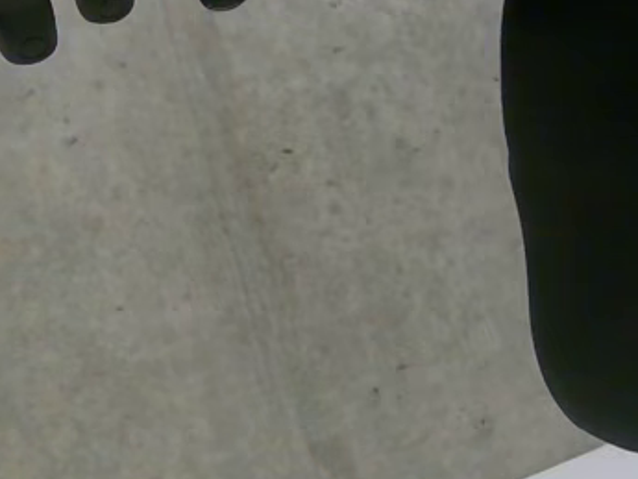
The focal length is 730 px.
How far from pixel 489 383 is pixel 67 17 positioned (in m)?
0.595

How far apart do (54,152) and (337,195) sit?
0.295m

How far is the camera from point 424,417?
80.4 centimetres

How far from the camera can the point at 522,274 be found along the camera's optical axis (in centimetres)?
85.7

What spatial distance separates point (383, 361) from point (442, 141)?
254 millimetres

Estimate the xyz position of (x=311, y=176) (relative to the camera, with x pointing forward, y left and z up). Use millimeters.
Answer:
(780, 9, 66)

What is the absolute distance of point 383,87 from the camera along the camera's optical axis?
814 millimetres

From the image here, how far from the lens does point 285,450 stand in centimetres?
75.0

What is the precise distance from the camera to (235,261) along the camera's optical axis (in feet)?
2.449

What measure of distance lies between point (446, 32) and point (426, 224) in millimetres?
218

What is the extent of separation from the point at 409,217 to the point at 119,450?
0.395 m

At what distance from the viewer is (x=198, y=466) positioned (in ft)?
2.358

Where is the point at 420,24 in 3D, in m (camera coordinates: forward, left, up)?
(0.835, -0.111, 0.237)

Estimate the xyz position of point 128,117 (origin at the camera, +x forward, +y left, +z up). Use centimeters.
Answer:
(72.0, 19.1, 12.2)

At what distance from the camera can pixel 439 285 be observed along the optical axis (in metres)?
0.821

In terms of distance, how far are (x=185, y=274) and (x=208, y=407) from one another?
0.453ft

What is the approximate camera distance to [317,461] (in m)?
0.761

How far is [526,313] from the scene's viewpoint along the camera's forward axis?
2.804 ft
